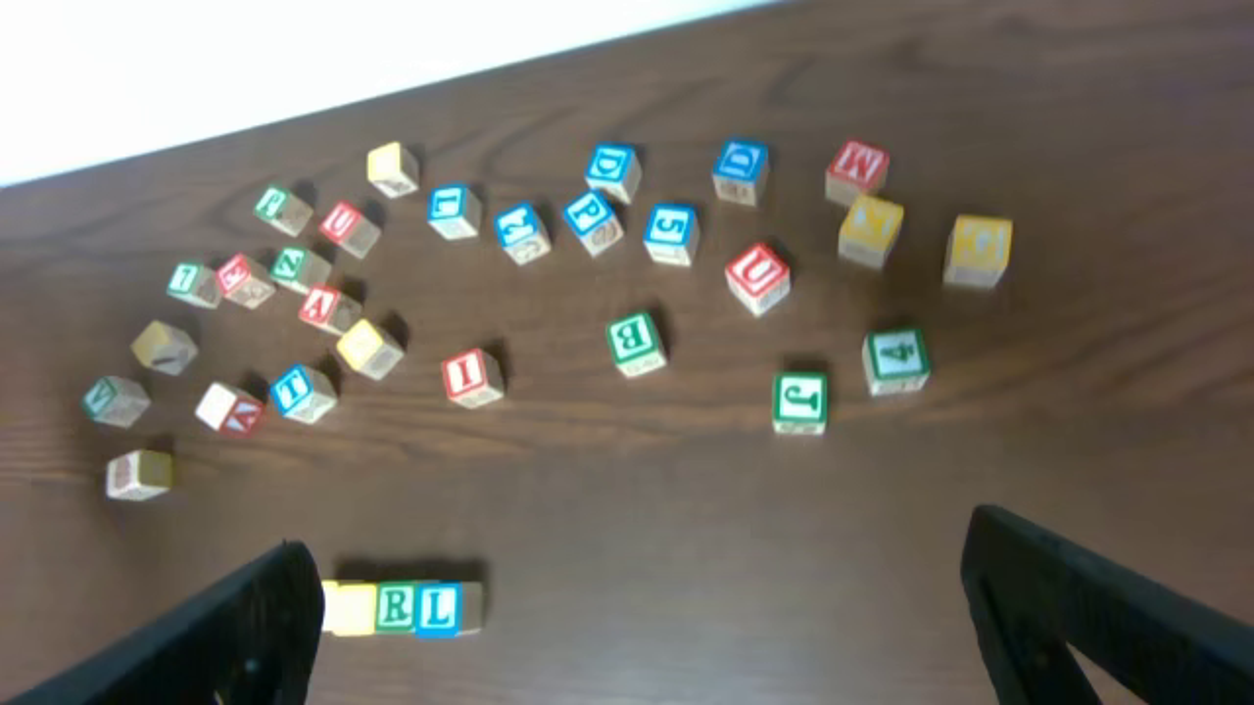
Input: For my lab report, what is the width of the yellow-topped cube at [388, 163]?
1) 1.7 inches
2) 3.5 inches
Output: 1
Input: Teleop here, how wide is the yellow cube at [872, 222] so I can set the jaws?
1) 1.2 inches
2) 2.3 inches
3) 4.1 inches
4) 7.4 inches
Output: 1
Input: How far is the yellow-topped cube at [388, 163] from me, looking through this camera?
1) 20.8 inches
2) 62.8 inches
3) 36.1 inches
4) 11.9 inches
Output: 1
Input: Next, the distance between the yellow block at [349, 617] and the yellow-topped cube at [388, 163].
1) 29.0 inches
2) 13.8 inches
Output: 2
